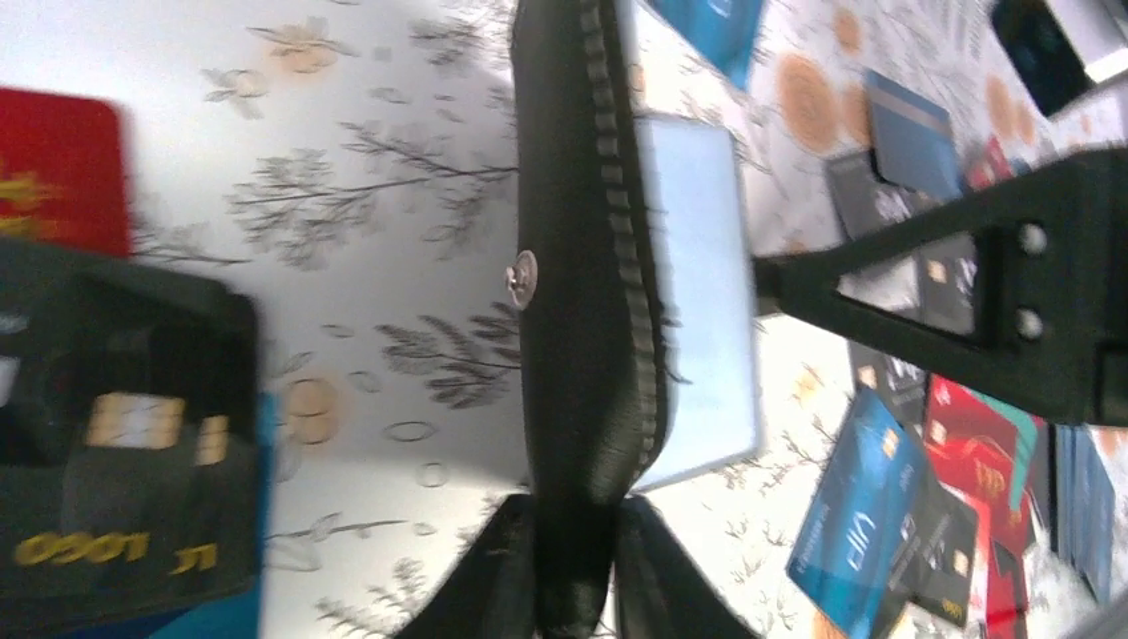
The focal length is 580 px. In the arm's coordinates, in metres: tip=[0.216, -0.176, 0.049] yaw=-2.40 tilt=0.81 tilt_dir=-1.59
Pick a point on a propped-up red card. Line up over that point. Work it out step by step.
Propped-up red card: pixel (60, 129)
Where the gripper would land: (461, 488)
Gap right in the image ≈ -0.074 m
Gap up in the image ≈ 0.067 m
Image right, in the arm's axes = (cos(yaw), sin(yaw)) = (cos(-2.40), sin(-2.40)) = (-0.737, -0.675)
Image up, in the arm's axes = (-sin(yaw), cos(yaw)) = (0.675, -0.737)
Move = gap right × image right + gap up × image up = -0.074 × (-0.737, -0.675) + 0.067 × (0.675, -0.737) = (0.100, 0.001) m
New position = tip + move = (0.216, -0.176) + (0.100, 0.001) = (0.316, -0.175) m
Distance to move = √(0.100² + 0.001²) = 0.100 m
Lined up before moving (within 0.02 m)? 0.100 ≥ 0.02, so no
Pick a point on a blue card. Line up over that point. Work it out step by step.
Blue card: pixel (859, 515)
Where the gripper would land: (461, 488)
Gap right in the image ≈ 0.165 m
Gap up in the image ≈ -0.028 m
Image right, in the arm's axes = (cos(yaw), sin(yaw)) = (cos(-2.40), sin(-2.40)) = (-0.737, -0.675)
Image up, in the arm's axes = (-sin(yaw), cos(yaw)) = (0.675, -0.737)
Move = gap right × image right + gap up × image up = 0.165 × (-0.737, -0.675) + (-0.028) × (0.675, -0.737) = (-0.141, -0.091) m
New position = tip + move = (0.216, -0.176) + (-0.141, -0.091) = (0.075, -0.267) m
Distance to move = √((-0.141)² + (-0.091)²) = 0.168 m
Lined up before moving (within 0.02 m)? 0.168 ≥ 0.02, so no
